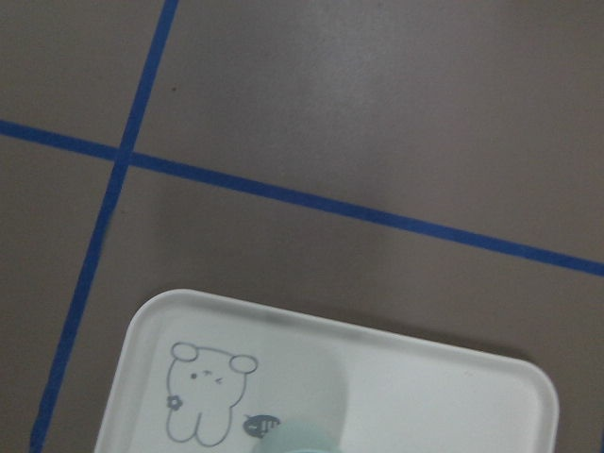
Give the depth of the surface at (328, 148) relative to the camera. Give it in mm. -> 335 mm
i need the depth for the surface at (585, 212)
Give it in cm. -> 35.2 cm
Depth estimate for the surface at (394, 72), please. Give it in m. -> 0.348 m
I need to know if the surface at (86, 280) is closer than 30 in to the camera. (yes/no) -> yes
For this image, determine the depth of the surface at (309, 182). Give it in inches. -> 13.0 in
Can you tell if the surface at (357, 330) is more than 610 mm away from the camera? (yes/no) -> no
